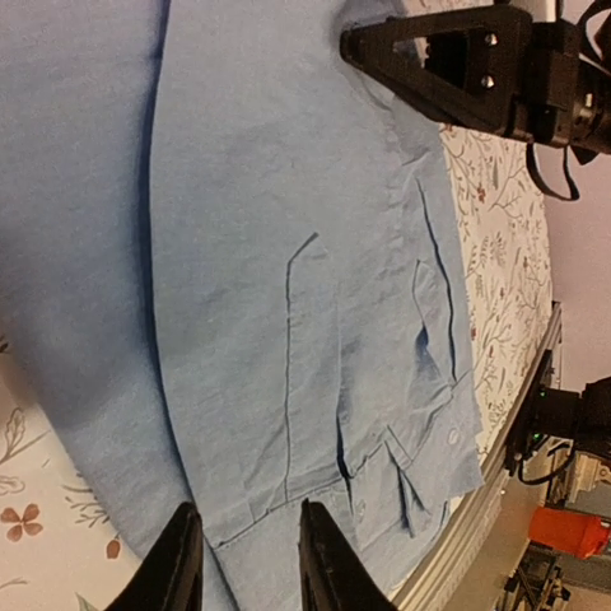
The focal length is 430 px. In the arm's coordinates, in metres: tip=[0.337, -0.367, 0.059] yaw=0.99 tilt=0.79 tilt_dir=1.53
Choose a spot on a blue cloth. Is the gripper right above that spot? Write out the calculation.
Blue cloth: at (208, 229)
Going straight down, the gripper lands at: (143, 447)
Error right in the picture ≈ 0.027 m
Error up in the picture ≈ 0.072 m
Picture right, in the arm's axes = (cos(yaw), sin(yaw)) = (cos(0.99), sin(0.99)) = (0.549, 0.836)
Picture up, in the arm's axes = (-sin(yaw), cos(yaw)) = (-0.836, 0.549)
Move = error right × picture right + error up × picture up = 0.027 × (0.549, 0.836) + 0.072 × (-0.836, 0.549) = (-0.045, 0.062) m
Target = tip + move = (0.337, -0.367) + (-0.045, 0.062) = (0.292, -0.305) m
Length of the move = √((-0.045)² + 0.062²) = 0.077 m
Lined up (within 0.02 m)? 0.077 ≥ 0.02, so no
